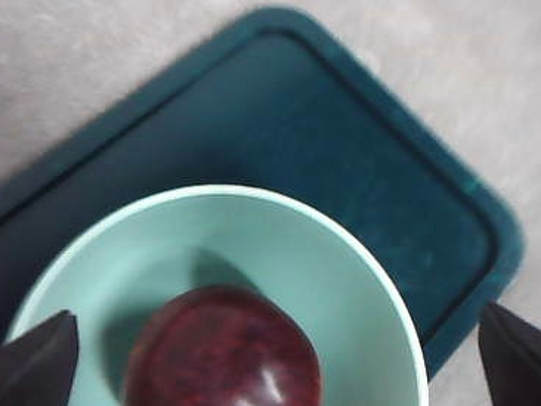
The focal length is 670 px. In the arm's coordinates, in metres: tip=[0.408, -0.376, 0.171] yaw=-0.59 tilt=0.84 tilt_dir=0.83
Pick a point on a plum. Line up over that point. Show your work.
Plum: pixel (222, 387)
Going straight down, the gripper lands at: (240, 393)
Gap right in the image ≈ -0.005 m
Gap up in the image ≈ 0.002 m
Image right, in the arm's axes = (cos(yaw), sin(yaw)) = (cos(-0.59), sin(-0.59)) = (0.831, -0.556)
Image up, in the arm's axes = (-sin(yaw), cos(yaw)) = (0.556, 0.831)
Move = gap right * image right + gap up * image up = -0.005 * (0.831, -0.556) + 0.002 * (0.556, 0.831) = (-0.003, 0.004) m
Target = tip + move = (0.408, -0.376) + (-0.003, 0.004) = (0.405, -0.372) m
Distance to move = sqrt((-0.003)^2 + 0.004^2) = 0.005 m
Lined up before moving (within 0.02 m)? 0.005 < 0.02, so yes
